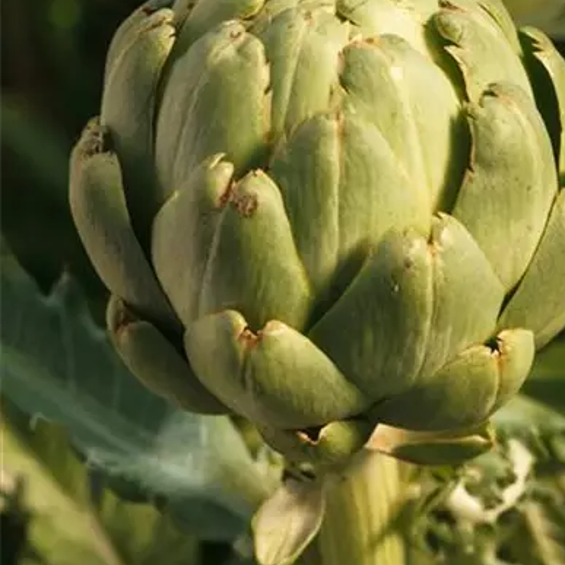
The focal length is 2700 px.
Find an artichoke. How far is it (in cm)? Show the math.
Location: (333, 194)
Edge pixels: (110, 54), (556, 330)
Apparent size = √((556 - 110)² + (330 - 54)²) = 524 px
True size ≈ 9.8 cm
Distance = focal length × true size / apparent size = 2700 × 9.8 / 524 = 50.5 cm
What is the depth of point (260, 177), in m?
0.492
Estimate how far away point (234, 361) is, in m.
0.502
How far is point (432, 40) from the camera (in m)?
0.510
